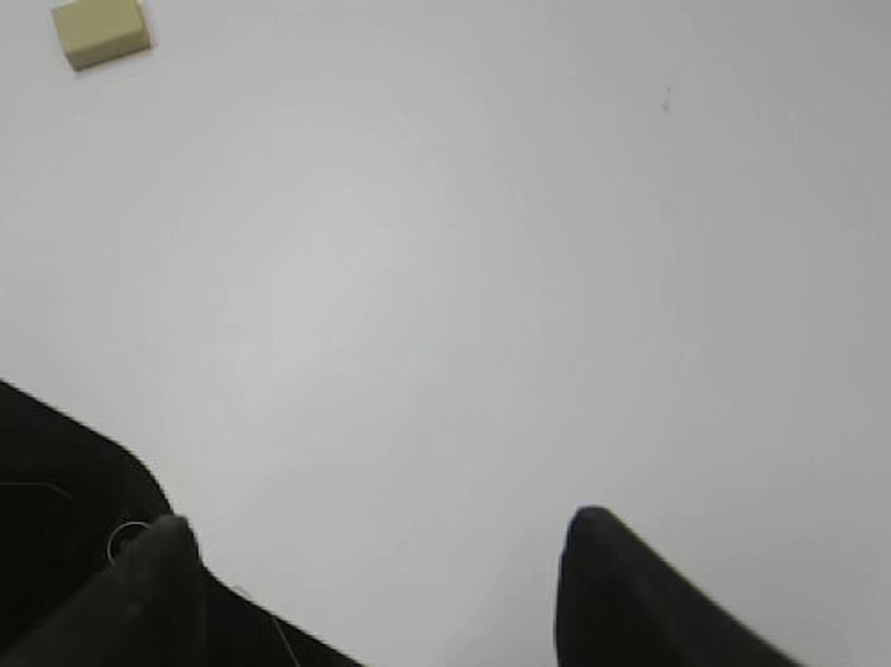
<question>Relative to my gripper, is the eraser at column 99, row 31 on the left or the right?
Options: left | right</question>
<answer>left</answer>
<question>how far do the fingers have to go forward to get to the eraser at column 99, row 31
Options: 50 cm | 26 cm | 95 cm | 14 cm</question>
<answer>26 cm</answer>
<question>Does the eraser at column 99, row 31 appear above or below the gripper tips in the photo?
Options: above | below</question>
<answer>above</answer>
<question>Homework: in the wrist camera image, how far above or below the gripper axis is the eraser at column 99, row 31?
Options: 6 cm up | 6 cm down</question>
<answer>6 cm up</answer>
